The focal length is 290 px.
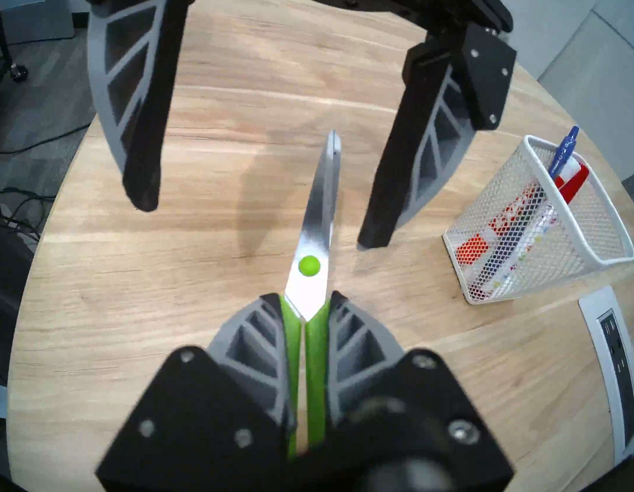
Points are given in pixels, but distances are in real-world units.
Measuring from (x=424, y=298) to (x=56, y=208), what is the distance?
10.77 inches

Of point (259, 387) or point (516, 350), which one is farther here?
point (516, 350)

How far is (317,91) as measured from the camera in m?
0.312

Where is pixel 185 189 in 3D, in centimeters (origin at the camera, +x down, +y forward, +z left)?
(-4.1, 20.2, 9.7)

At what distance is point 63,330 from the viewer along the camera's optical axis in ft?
0.448

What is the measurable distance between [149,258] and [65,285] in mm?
52

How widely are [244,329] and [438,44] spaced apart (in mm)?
121

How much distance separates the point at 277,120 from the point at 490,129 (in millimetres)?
217

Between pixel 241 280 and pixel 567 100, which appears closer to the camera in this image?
pixel 241 280

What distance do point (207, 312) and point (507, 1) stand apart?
94.73 inches

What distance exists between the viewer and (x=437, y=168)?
10.1cm

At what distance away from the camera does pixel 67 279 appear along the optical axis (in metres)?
0.149

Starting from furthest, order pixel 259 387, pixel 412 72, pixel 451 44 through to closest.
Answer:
pixel 412 72 → pixel 451 44 → pixel 259 387

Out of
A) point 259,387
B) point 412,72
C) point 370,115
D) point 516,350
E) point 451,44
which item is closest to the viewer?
point 259,387

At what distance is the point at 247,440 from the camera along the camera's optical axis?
51mm

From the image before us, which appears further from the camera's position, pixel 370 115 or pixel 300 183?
pixel 370 115

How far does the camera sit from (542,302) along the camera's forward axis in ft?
0.866

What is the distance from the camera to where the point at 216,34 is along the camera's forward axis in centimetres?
31.4

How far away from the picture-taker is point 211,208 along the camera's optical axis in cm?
20.1

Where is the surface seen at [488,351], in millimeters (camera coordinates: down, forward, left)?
(84, 217, -135)

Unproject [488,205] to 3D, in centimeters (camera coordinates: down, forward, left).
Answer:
(-2.9, 20.4, -12.8)

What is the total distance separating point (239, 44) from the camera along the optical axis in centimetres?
31.6

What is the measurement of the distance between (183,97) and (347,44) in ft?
0.949
